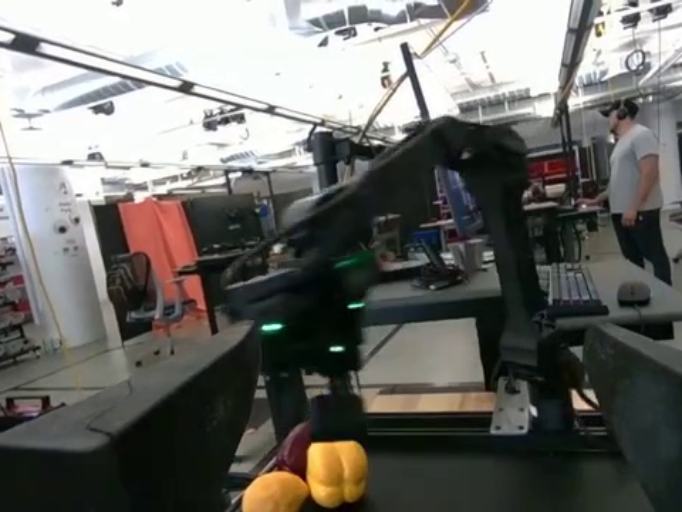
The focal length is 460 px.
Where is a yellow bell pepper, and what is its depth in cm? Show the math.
Location: (337, 460)
Opposite edges: (307, 475), (365, 475)
Size in pixels = 365 − 307 = 58 px
Real size ≈ 6.9 cm
Distance from the camera = focal length × real size / size in pixels = 460 × 6.9 / 58 = 54.7 cm
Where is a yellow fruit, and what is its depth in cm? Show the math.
Location: (276, 491)
Opposite edges: (246, 491), (307, 491)
Size in pixels = 307 − 246 = 61 px
Real size ≈ 7.1 cm
Distance from the camera = focal length × real size / size in pixels = 460 × 7.1 / 61 = 53.5 cm
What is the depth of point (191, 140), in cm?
525.1
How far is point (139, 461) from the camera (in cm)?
6.2
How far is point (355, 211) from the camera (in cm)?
41.3
